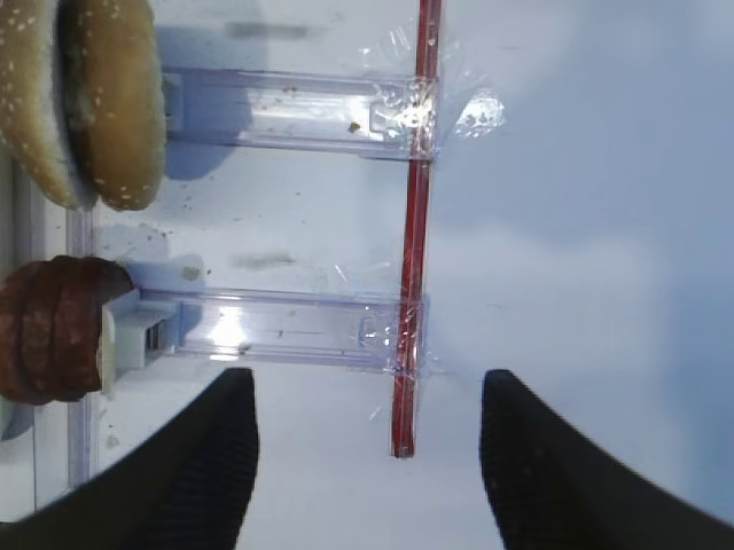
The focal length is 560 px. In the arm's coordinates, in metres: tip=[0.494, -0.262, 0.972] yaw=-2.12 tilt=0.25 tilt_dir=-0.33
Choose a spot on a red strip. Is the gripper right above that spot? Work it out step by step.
Red strip: at (414, 229)
Spot straight below the gripper: (385, 280)
Error right in the picture: about 0.014 m
Error up in the picture: about 0.025 m
Picture right, in the arm's axes = (cos(yaw), sin(yaw)) = (cos(-2.12), sin(-2.12)) = (-0.522, -0.853)
Picture up, in the arm's axes = (-sin(yaw), cos(yaw)) = (0.853, -0.522)
Move = error right * picture right + error up * picture up = 0.014 * (-0.522, -0.853) + 0.025 * (0.853, -0.522) = (0.014, -0.025) m
Target = tip + move = (0.494, -0.262) + (0.014, -0.025) = (0.508, -0.287) m
Length of the move = sqrt(0.014^2 + (-0.025)^2) = 0.029 m
Lined up (within 0.02 m)? 0.029 >= 0.02, so no
